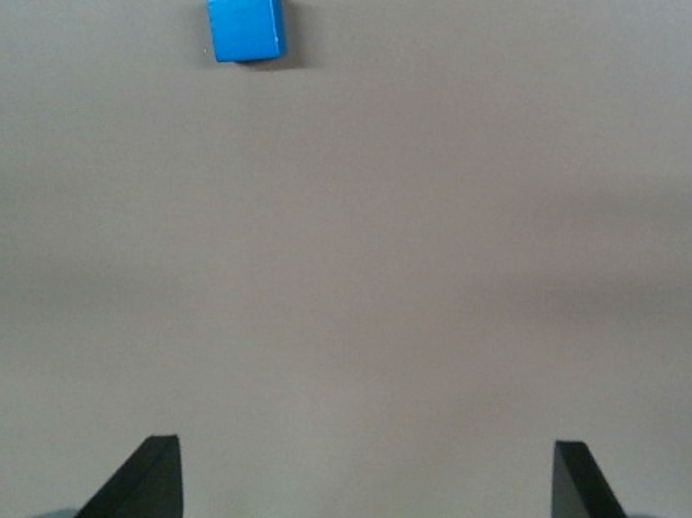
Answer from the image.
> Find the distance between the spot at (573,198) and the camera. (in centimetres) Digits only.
56.0
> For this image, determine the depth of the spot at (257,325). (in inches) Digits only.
24.5
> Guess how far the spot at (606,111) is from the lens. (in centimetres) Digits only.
53.2
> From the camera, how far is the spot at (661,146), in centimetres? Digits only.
53.8
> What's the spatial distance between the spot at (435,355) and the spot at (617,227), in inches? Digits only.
8.3
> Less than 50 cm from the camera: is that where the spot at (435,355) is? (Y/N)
N
